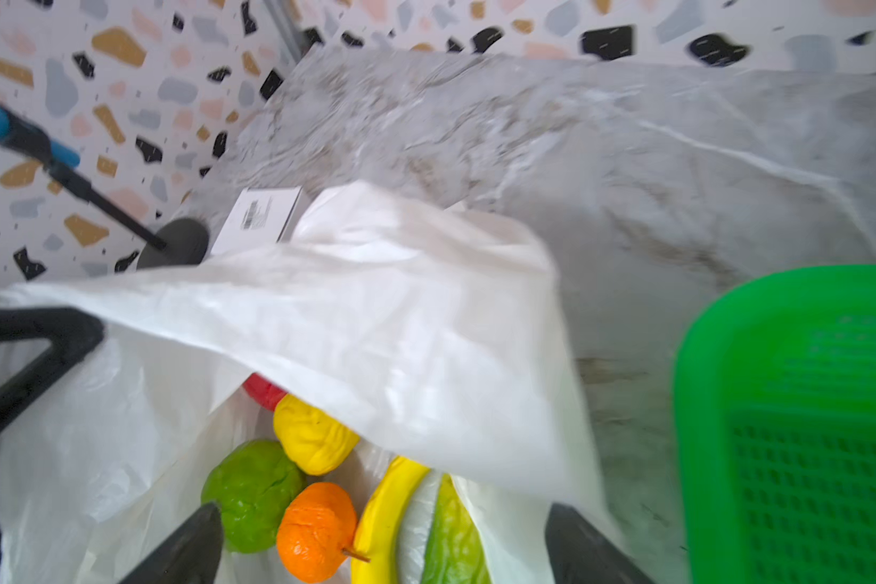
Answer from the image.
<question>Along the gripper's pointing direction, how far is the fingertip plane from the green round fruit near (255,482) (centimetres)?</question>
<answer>Measured along the approach axis, the fingertips are short of the green round fruit near (255,482) by 11.5 cm.</answer>
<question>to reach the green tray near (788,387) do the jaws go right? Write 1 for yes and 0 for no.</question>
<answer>1</answer>
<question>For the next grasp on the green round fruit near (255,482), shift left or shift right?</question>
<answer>To grasp the green round fruit near (255,482), the jaws have to slide left.</answer>
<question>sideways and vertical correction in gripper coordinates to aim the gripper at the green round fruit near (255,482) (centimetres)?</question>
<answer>In the gripper's own frame, pointing the fingers straight at the green round fruit near (255,482) calls for a shift of 8.9 cm to the left and 12.4 cm down.</answer>
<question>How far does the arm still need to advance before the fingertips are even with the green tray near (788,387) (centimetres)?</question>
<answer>The approach depth from the fingertips to the green tray near (788,387) is about 10.1 cm.</answer>
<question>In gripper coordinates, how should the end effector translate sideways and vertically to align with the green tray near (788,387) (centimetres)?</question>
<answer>The in-plane displacement from the gripper axis to the green tray near (788,387) amounts to 23.2 cm to the right and 3.8 cm down.</answer>
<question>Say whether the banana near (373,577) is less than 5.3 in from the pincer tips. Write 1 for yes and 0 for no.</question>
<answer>0</answer>
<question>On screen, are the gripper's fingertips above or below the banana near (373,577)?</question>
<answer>In the picture, the gripper's fingertips are above the banana near (373,577).</answer>
